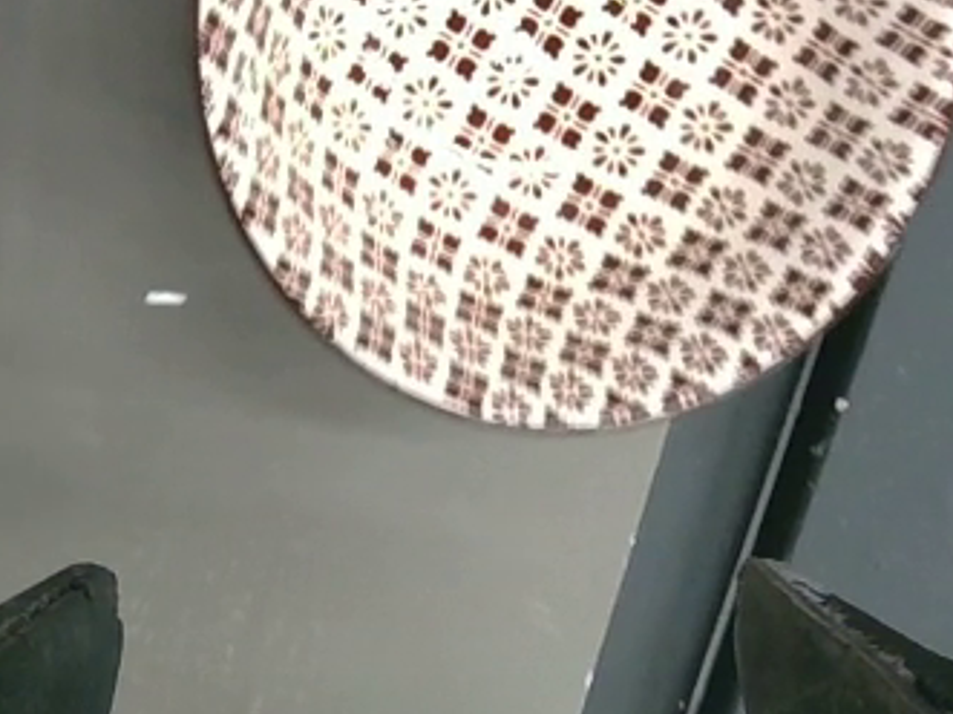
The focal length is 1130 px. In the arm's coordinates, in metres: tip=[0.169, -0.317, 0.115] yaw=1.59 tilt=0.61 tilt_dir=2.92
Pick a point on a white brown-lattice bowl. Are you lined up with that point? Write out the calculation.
White brown-lattice bowl: pixel (583, 38)
Going straight down, the gripper lands at: (352, 402)
Gap right in the picture ≈ 0.042 m
Gap up in the picture ≈ 0.074 m
Picture right, in the arm's axes = (cos(yaw), sin(yaw)) = (cos(1.59), sin(1.59)) = (-0.019, 1.000)
Picture up, in the arm's axes = (-sin(yaw), cos(yaw)) = (-1.000, -0.019)
Move = gap right * picture right + gap up * picture up = 0.042 * (-0.019, 1.000) + 0.074 * (-1.000, -0.019) = (-0.075, 0.041) m
Goal = tip + move = (0.169, -0.317) + (-0.075, 0.041) = (0.094, -0.276) m
Length of the move = sqrt((-0.075)^2 + 0.041^2) = 0.085 m
Lined up (within 0.02 m)? 0.085 >= 0.02, so no
